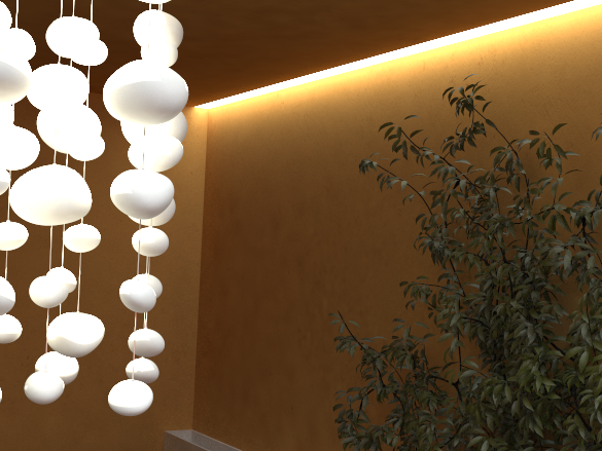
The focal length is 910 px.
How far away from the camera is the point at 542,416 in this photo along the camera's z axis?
3807mm

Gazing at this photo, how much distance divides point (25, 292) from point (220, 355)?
1.55 m

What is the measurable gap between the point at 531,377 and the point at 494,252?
81 cm

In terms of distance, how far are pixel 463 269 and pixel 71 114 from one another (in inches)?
121

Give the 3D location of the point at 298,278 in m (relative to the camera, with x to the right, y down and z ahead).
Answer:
(-0.02, 0.36, 6.10)

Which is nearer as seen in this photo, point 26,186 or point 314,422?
point 26,186

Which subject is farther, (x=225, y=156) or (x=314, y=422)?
(x=225, y=156)

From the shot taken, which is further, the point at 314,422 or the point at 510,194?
the point at 314,422

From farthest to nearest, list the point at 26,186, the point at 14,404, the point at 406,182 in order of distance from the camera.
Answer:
1. the point at 14,404
2. the point at 406,182
3. the point at 26,186

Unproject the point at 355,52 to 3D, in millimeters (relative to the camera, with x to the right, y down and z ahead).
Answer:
(302, -973, 5294)

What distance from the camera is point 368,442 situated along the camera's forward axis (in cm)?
467

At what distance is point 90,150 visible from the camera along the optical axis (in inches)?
75.9

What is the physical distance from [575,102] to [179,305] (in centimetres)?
385

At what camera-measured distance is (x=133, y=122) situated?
5.47ft

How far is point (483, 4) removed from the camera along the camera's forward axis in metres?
4.28

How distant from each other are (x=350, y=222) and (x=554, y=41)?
1720mm

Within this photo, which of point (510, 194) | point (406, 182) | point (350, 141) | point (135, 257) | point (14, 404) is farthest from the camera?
point (135, 257)

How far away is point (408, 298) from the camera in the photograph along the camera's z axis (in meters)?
5.16

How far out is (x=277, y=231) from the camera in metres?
6.37

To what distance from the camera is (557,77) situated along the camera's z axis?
4.39m

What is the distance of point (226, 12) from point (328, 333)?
2188 mm

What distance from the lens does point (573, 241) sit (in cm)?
375

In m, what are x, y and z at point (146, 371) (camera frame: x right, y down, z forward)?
(-0.35, 0.33, 2.02)
